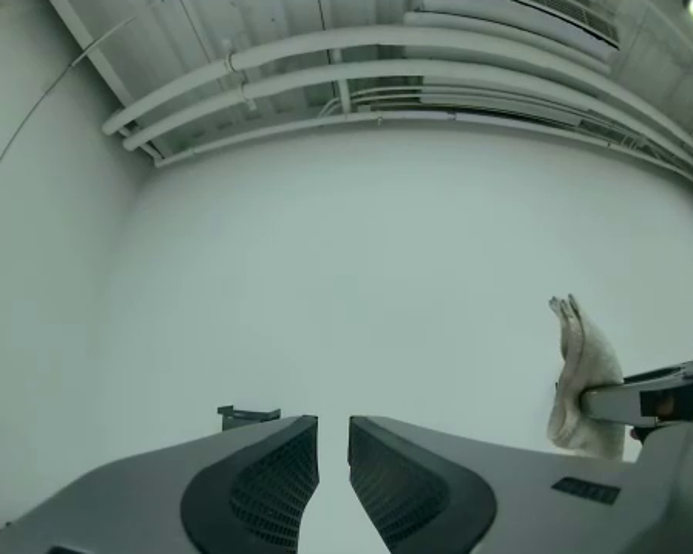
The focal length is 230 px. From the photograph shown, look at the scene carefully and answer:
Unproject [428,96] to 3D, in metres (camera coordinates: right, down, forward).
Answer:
(0.500, -1.106, 1.204)

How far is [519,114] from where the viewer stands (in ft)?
4.092

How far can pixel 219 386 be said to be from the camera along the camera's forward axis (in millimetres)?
742

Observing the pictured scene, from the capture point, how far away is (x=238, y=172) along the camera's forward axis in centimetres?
125.0

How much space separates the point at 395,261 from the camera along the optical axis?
0.901m

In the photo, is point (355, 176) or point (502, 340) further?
point (355, 176)

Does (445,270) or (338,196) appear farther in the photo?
(338,196)

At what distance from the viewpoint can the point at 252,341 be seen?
80.7 centimetres

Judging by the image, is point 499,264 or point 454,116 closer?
point 499,264

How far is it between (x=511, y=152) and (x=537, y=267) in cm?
80.4

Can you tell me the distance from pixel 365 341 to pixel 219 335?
0.569 meters

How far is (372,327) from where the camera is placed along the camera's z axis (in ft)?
2.613

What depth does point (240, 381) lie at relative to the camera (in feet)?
2.446

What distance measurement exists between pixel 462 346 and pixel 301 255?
0.705 metres

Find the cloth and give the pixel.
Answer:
(571, 392)

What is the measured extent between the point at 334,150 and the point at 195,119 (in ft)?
4.099

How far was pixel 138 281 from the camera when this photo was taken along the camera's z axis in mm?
989

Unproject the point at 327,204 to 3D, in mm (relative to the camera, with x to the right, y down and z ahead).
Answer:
(-84, -338, 1057)
